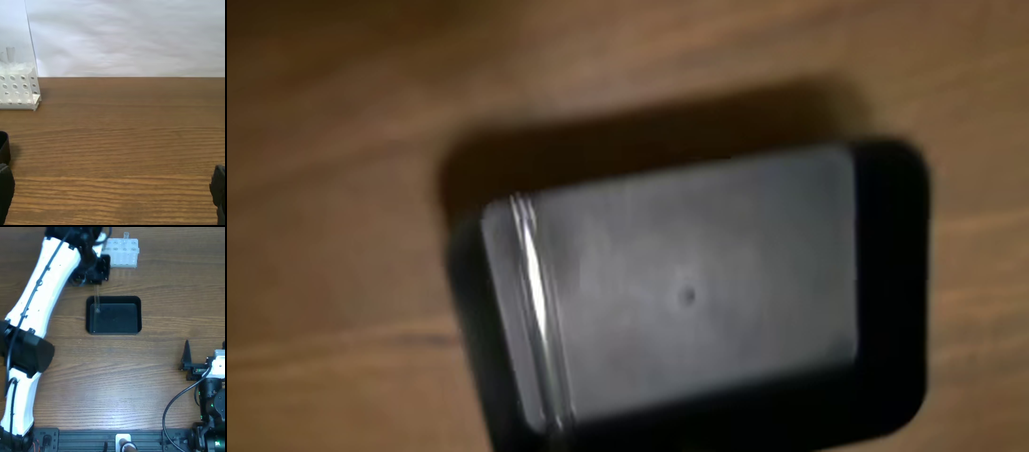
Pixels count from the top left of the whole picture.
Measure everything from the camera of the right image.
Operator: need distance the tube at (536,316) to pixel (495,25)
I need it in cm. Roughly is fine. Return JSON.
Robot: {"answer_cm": 12}
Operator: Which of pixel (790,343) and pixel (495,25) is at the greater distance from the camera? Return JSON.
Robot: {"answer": "pixel (790,343)"}
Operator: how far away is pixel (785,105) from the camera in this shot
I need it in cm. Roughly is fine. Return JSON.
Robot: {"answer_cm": 26}
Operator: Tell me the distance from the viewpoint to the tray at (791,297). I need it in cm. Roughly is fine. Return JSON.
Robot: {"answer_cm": 28}
